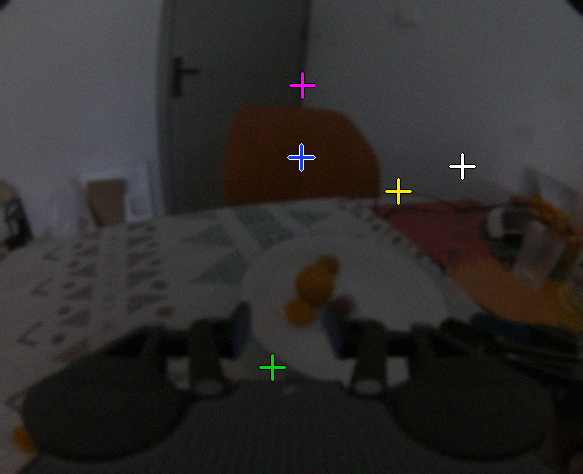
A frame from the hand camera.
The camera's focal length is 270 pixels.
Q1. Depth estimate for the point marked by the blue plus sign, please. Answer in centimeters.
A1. 74.3

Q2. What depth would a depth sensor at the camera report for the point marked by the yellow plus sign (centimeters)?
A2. 102.7

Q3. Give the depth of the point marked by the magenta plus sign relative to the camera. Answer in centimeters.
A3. 149.1

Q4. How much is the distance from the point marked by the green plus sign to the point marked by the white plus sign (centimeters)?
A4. 85.5

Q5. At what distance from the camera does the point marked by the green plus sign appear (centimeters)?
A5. 21.1

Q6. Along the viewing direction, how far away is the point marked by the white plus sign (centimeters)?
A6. 73.0

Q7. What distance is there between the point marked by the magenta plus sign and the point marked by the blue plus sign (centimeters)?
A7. 105.8

